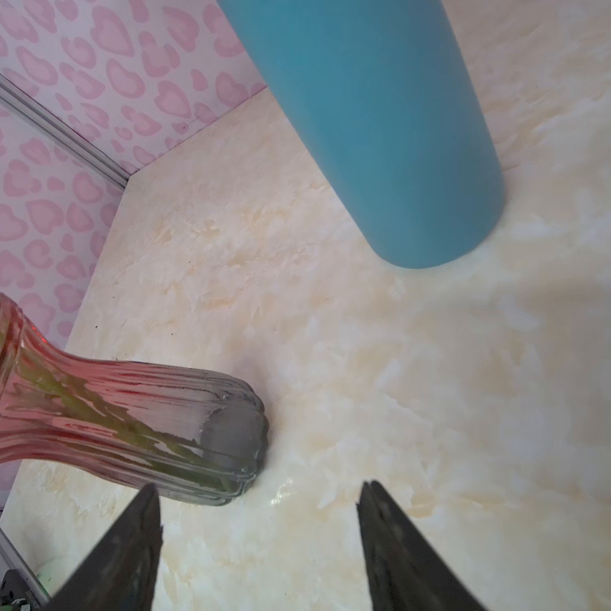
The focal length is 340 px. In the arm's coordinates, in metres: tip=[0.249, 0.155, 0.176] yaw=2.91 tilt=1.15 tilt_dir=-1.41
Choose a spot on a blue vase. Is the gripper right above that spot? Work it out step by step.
Blue vase: pixel (360, 64)
Spot straight below the gripper: (436, 514)
Error right in the picture ≈ 0.056 m (measured in the arm's xy plane; from this camera angle, the point appears left of the landing spot)
Error up in the picture ≈ 0.152 m
Picture right, in the arm's axes = (cos(yaw), sin(yaw)) = (cos(2.91), sin(2.91)) = (-0.973, 0.230)
Picture up, in the arm's axes = (-sin(yaw), cos(yaw)) = (-0.230, -0.973)
Move = error right · picture right + error up · picture up = 0.056 · (-0.973, 0.230) + 0.152 · (-0.230, -0.973) = (-0.089, -0.135) m
New position = tip + move = (0.249, 0.155) + (-0.089, -0.135) = (0.160, 0.020) m
Length of the move = √((-0.089)² + (-0.135)²) = 0.162 m
Lined up (within 0.02 m)? 0.162 ≥ 0.02, so no
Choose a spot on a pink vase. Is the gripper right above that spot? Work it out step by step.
Pink vase: pixel (170, 427)
Spot straight below the gripper: (436, 514)
Error right in the picture ≈ -0.137 m
Error up in the picture ≈ 0.051 m
Picture right, in the arm's axes = (cos(yaw), sin(yaw)) = (cos(2.91), sin(2.91)) = (-0.973, 0.230)
Picture up, in the arm's axes = (-sin(yaw), cos(yaw)) = (-0.230, -0.973)
Move = error right · picture right + error up · picture up = -0.137 · (-0.973, 0.230) + 0.051 · (-0.230, -0.973) = (0.122, -0.081) m
New position = tip + move = (0.249, 0.155) + (0.122, -0.081) = (0.371, 0.074) m
Length of the move = √(0.122² + (-0.081)²) = 0.146 m
Lined up (within 0.02 m)? 0.146 ≥ 0.02, so no
